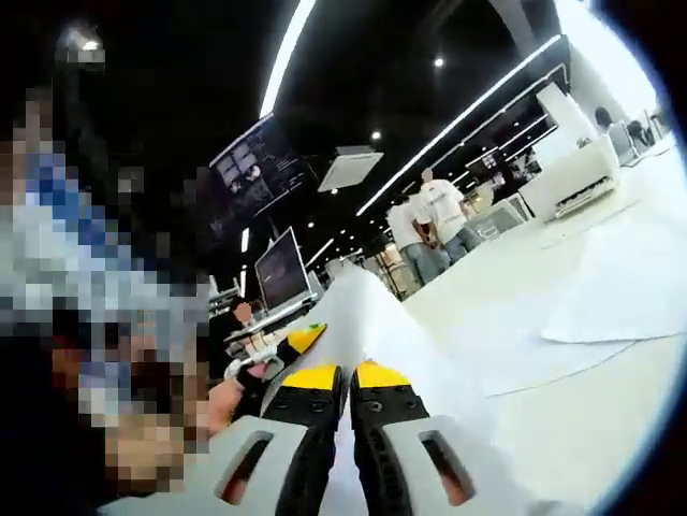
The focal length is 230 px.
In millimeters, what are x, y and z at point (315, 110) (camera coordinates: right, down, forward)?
(-362, -1846, 2297)

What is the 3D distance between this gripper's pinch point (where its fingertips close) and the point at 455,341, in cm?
19.3

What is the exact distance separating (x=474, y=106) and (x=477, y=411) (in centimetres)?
443.7

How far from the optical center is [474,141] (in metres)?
4.318

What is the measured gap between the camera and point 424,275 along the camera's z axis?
265.0 cm

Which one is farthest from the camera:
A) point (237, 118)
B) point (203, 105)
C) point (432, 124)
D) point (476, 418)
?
point (432, 124)

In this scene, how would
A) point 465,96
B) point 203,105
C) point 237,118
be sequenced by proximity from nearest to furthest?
1. point 203,105
2. point 237,118
3. point 465,96

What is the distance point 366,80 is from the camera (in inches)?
80.91

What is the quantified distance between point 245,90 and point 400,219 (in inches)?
93.05

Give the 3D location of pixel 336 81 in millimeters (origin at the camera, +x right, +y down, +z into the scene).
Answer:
(-92, -2033, 1951)

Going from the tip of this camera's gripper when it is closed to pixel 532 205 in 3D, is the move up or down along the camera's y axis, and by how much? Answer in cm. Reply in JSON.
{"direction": "up", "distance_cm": 23.7}

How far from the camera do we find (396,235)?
280.1 centimetres

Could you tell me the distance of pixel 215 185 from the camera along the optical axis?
2.618ft

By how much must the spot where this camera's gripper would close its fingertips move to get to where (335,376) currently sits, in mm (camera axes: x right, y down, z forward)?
(-16, -3, -34)

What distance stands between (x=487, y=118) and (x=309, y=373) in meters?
5.716

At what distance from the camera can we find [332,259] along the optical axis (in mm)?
5307

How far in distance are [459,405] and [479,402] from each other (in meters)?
0.017

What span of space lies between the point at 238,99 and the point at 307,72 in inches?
29.66

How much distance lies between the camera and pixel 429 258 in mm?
2667

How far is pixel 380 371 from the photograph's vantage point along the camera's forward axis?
9.6 cm

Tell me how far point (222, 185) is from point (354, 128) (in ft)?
9.021

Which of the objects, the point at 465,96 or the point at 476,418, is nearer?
the point at 476,418

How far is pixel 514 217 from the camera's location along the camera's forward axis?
2.869 ft

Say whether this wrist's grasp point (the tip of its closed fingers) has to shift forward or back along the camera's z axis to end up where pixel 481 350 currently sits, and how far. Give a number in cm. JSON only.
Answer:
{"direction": "forward", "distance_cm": 7.0}

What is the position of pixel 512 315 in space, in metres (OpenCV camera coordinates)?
(0.211, 0.068, 0.221)

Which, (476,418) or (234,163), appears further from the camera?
(234,163)

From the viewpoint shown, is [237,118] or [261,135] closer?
[261,135]
